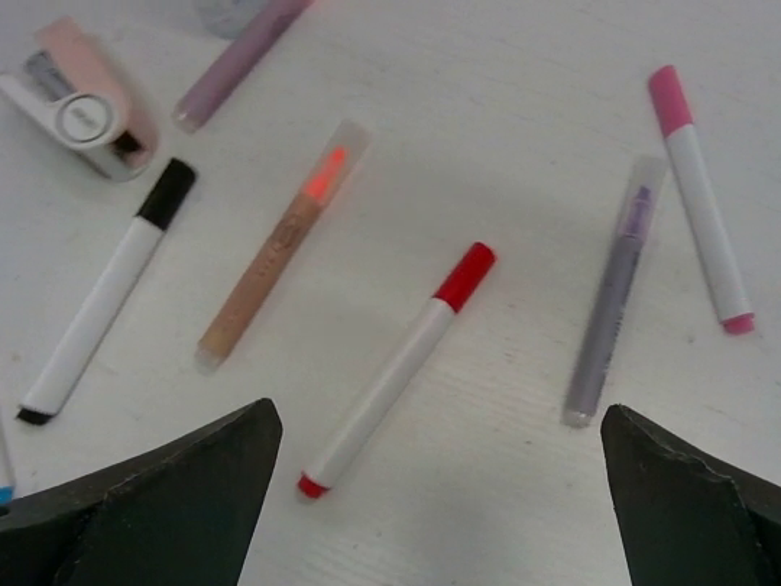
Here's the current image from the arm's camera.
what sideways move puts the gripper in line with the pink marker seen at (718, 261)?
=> right: 0.115 metres
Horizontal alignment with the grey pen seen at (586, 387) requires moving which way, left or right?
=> right
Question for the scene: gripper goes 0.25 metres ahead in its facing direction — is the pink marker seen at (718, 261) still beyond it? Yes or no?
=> no
